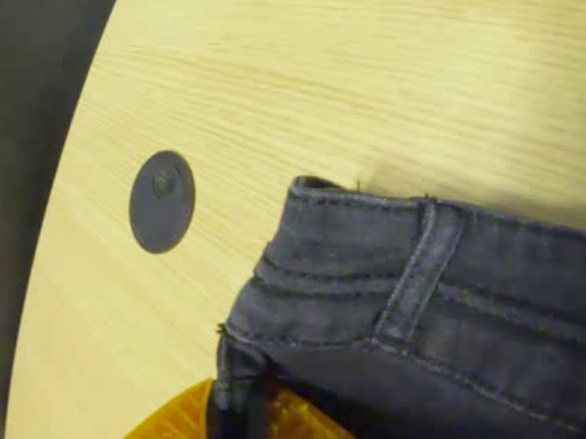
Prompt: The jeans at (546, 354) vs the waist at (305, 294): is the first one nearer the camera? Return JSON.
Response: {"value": true}

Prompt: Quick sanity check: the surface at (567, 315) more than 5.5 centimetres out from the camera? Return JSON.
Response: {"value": true}

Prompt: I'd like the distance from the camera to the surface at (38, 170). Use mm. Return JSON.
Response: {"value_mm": 331}

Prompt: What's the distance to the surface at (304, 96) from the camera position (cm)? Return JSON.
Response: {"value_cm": 19.1}

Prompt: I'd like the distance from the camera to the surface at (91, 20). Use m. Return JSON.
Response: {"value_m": 0.319}

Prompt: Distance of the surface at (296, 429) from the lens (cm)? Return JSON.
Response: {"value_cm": 11.4}

